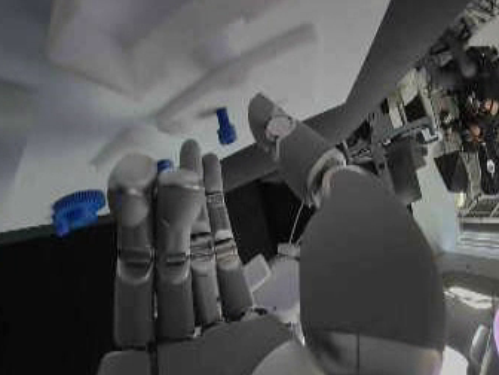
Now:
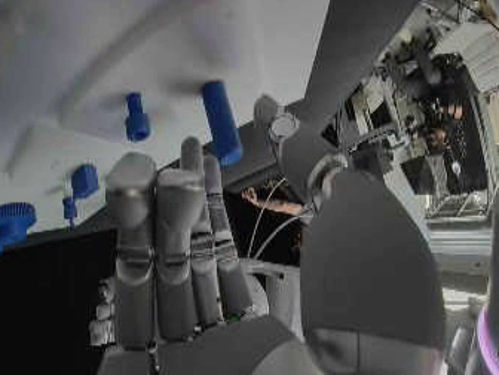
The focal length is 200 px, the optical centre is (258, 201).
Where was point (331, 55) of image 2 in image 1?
[373, 68]
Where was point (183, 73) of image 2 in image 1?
[258, 89]
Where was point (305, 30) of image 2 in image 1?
[354, 53]
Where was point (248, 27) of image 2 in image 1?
[312, 55]
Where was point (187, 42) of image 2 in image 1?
[267, 68]
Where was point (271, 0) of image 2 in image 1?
[331, 36]
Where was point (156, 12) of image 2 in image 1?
[249, 47]
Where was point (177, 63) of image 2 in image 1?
[256, 82]
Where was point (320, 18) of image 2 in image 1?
[366, 44]
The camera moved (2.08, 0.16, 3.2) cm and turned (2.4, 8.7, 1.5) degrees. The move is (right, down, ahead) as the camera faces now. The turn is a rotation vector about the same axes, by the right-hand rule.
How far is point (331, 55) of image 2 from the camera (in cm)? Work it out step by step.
Same point in image 1: (373, 68)
Lens distortion: too large to triangulate
Estimated depth: about 15.8 cm
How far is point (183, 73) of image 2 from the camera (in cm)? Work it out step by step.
Same point in image 1: (258, 89)
Lens distortion: too large to triangulate
Estimated depth: about 10.0 cm
